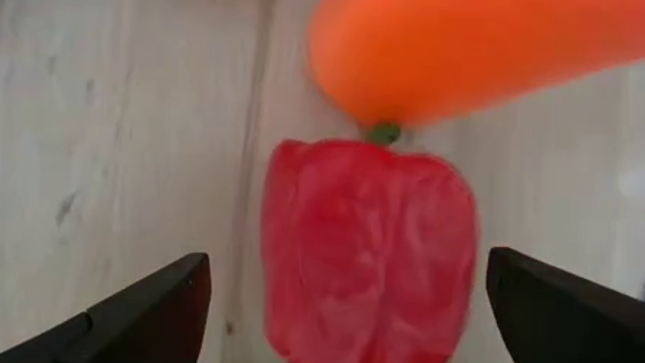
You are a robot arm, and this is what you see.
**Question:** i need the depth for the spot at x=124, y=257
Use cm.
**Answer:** ~17.1 centimetres

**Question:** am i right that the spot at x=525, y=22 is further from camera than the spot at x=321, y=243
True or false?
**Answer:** False

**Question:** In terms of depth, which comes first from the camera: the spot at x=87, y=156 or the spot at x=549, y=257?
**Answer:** The spot at x=87, y=156

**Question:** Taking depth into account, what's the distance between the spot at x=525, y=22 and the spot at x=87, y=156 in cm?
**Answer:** ~14.8 centimetres

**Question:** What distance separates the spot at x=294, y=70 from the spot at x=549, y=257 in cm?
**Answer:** ~14.9 centimetres

